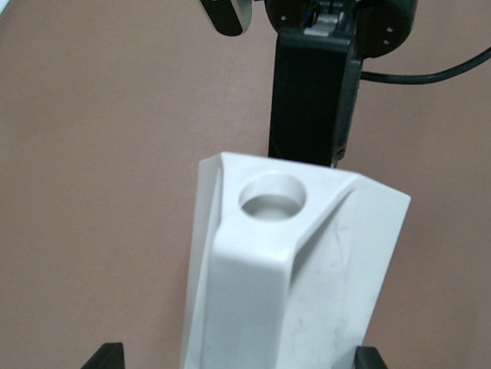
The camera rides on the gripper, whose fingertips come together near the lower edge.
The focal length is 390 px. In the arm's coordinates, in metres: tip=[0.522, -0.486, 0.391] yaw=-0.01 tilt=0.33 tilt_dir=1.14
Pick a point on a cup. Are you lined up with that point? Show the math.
Cup: at (279, 327)
Spot straight below the gripper: (238, 367)
Offset right in the image ~ 0.009 m
Offset up in the image ~ 0.019 m
Image right, in the arm's axes = (cos(yaw), sin(yaw)) = (cos(-0.01), sin(-0.01)) = (1.000, -0.010)
Image up, in the arm's axes = (-sin(yaw), cos(yaw)) = (0.010, 1.000)
Move = offset right * image right + offset up * image up = 0.009 * (1.000, -0.010) + 0.019 * (0.010, 1.000) = (0.009, 0.019) m
Goal = tip + move = (0.522, -0.486) + (0.009, 0.019) = (0.531, -0.467) m
Distance to move = sqrt(0.009**2 + 0.019**2) = 0.021 m
Lined up (within 0.02 m)? 0.021 >= 0.02, so no
